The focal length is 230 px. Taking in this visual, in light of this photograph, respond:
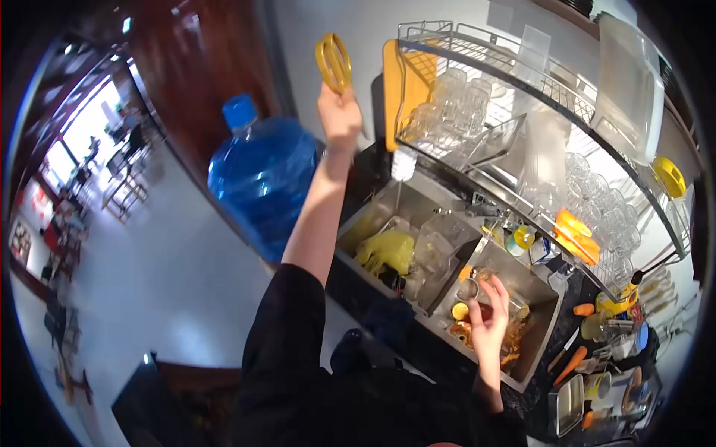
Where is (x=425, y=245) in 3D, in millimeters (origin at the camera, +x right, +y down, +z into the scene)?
(264, 69, 892)

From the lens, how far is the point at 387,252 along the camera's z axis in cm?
87.7

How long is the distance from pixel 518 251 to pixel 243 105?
33.90 inches

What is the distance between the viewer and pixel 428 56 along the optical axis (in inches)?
18.56

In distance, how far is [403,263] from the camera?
2.804ft

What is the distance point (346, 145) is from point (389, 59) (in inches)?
12.48

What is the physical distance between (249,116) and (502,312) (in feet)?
1.874

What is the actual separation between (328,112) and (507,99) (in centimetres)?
57.6

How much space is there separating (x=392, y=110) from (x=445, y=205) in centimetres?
41.4

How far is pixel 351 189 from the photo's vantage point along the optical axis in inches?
31.63

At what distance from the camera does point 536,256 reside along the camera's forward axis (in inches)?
24.55

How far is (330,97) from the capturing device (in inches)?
10.82

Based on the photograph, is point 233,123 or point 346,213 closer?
point 233,123

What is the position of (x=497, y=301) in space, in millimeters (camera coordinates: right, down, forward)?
(228, 120, 316)

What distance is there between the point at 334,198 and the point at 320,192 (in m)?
0.023

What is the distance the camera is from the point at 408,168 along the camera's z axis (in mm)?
782

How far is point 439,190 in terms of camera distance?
2.703 feet

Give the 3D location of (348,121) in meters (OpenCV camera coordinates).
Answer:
(-0.014, -0.141, 0.279)

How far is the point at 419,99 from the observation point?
0.568 m
